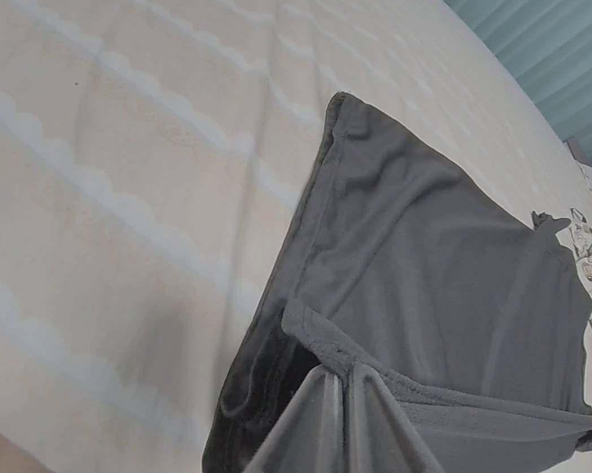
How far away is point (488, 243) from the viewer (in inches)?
11.72

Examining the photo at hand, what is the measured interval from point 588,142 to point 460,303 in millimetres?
2047

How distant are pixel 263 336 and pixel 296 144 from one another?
5.66 inches

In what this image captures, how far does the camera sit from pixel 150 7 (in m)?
0.20

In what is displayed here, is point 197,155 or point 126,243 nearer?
point 126,243

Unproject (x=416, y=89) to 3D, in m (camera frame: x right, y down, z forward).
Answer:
(0.166, -0.211, 0.361)

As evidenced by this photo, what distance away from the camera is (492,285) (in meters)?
0.28

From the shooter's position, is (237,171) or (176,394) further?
(237,171)

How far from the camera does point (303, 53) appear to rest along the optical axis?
0.27m

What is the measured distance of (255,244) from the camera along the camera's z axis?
0.18m

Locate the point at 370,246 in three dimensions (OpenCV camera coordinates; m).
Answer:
(0.056, 0.008, 0.216)

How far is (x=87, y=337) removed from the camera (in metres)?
0.12

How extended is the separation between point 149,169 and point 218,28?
6.50 inches

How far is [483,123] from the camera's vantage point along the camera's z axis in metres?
0.46

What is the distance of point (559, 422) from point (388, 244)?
0.32m

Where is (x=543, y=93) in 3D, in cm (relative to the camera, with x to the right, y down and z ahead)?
(137.7, -81.0, 116.5)

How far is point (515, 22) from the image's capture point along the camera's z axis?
3.183 ft

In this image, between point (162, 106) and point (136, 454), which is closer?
point (136, 454)

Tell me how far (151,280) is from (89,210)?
50 mm

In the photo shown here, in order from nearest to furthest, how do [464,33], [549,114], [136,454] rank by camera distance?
[136,454] → [464,33] → [549,114]

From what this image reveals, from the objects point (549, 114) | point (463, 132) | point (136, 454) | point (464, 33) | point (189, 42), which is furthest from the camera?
point (549, 114)

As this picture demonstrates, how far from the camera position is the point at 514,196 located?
406mm

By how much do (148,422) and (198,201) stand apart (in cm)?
12.1
